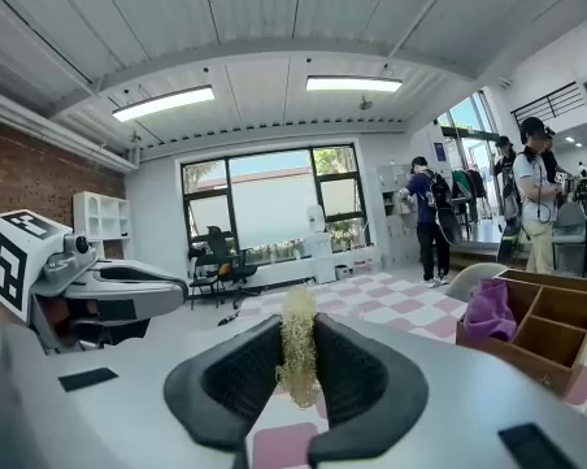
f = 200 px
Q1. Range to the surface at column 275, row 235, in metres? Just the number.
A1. 3.70

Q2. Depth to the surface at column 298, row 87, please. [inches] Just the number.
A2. 89

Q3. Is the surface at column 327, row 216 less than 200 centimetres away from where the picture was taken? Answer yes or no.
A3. no

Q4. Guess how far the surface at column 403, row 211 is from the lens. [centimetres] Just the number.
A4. 311

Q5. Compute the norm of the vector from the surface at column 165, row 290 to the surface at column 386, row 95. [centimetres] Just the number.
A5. 367

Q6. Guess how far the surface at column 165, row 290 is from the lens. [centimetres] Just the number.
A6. 15

